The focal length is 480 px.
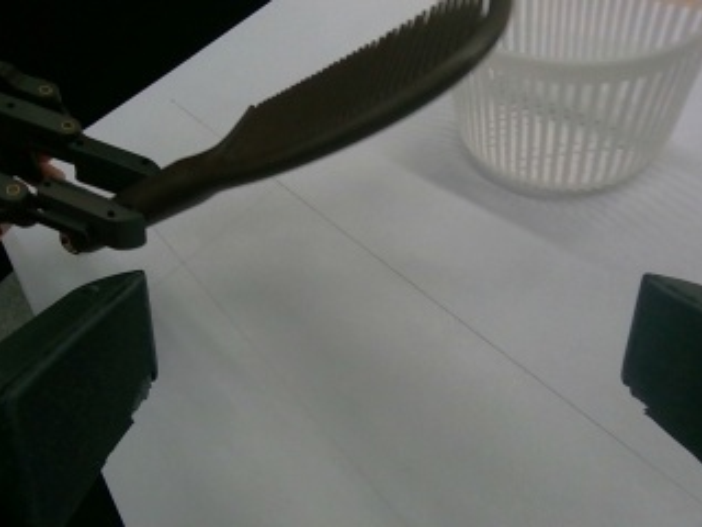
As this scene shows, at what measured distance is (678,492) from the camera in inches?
7.61

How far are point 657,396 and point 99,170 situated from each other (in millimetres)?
205

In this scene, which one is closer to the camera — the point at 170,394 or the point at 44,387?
the point at 44,387

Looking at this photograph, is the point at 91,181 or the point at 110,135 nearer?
the point at 91,181

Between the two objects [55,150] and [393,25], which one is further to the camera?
[393,25]

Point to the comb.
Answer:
(352, 84)

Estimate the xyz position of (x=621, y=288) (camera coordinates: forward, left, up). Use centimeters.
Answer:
(24.7, -14.0, -1.3)

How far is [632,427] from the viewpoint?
8.28 inches

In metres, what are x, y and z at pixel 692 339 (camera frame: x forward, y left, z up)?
(0.078, -0.055, -0.012)

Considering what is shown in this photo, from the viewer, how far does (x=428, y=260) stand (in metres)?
0.288

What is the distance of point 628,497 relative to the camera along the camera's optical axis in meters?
0.197

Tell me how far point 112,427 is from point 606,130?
252 millimetres

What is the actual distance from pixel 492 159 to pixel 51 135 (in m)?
0.234

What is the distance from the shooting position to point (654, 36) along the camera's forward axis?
0.258 metres

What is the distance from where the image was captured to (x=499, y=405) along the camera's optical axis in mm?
230

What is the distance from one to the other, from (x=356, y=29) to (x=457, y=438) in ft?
1.273

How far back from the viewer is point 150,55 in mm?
1079

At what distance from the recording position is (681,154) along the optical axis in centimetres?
28.3

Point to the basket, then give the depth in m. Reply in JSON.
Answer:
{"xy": [580, 99], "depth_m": 0.227}
